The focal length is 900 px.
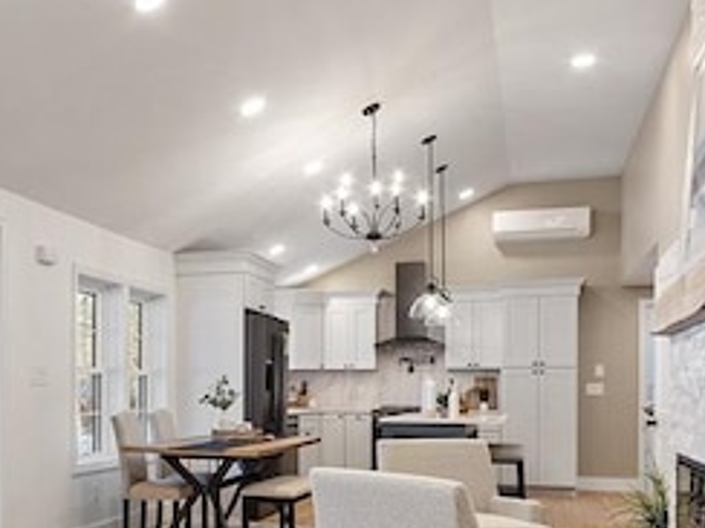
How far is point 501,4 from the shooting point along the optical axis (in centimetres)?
609

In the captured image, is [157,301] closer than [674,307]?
No

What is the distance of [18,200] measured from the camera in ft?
17.8

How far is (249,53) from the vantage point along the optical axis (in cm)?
524

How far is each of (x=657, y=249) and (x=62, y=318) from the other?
4.98m

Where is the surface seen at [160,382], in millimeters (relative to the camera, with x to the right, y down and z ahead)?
(-1667, 1020, 7582)

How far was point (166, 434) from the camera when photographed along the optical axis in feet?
21.9

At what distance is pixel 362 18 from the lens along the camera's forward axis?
18.1 feet

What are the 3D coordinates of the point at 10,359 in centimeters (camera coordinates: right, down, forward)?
(-208, 57, 522)

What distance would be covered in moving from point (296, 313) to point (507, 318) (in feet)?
7.79

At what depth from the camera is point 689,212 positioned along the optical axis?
4.50 metres

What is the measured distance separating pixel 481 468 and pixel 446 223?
23.0 feet

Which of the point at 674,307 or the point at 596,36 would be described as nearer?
the point at 674,307

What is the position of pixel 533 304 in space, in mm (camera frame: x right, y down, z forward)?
(1936, 496, 10535)

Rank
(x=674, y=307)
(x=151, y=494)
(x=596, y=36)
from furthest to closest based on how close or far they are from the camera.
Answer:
(x=596, y=36) → (x=151, y=494) → (x=674, y=307)

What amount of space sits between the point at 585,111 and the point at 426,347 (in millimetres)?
3417

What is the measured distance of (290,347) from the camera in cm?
1050

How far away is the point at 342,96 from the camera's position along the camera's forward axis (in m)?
6.51

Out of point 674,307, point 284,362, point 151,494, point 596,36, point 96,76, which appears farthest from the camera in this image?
point 284,362

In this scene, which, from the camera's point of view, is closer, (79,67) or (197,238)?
(79,67)

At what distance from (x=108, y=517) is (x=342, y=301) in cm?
490

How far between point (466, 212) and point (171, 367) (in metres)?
4.75

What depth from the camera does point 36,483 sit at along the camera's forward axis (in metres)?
5.44
